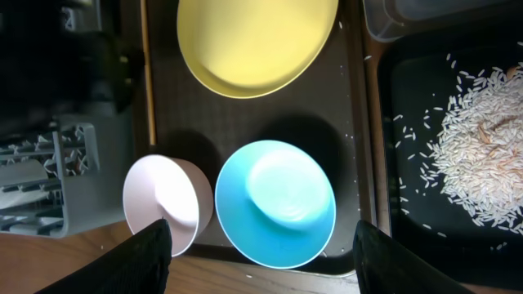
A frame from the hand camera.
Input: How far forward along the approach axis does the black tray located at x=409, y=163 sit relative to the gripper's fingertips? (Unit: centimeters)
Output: 13.8 centimeters more.
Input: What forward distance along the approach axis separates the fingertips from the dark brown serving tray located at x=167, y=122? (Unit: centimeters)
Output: 26.1 centimeters ahead.
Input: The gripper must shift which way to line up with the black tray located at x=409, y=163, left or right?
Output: Right, that's it.
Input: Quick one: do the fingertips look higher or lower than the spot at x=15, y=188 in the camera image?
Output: In the camera image, the fingertips appear lower than the spot at x=15, y=188.
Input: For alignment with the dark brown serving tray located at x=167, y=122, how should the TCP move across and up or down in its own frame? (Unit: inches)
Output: Go 4.8 inches to the left and 1.9 inches down.
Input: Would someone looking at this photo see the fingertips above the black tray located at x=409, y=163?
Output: No.
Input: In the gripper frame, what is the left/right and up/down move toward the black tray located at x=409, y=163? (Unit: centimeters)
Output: The alignment correction needed for the black tray located at x=409, y=163 in the gripper's frame is 13.4 centimeters to the right and 4.2 centimeters down.
